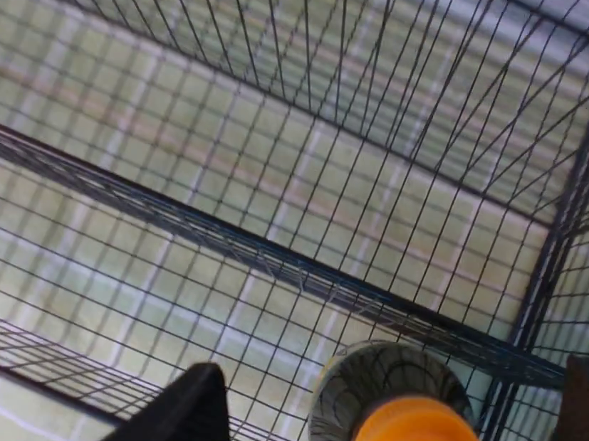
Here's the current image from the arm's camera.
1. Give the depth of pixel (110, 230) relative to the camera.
36.7 cm
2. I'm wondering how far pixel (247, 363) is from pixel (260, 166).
10.9 cm
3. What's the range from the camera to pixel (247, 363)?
35.0 cm
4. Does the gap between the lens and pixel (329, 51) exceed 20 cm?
yes
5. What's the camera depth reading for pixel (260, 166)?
36.7 cm
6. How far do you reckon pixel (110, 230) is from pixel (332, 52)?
15.8 cm
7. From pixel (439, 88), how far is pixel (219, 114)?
12.5 cm
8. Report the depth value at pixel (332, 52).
37.4 cm
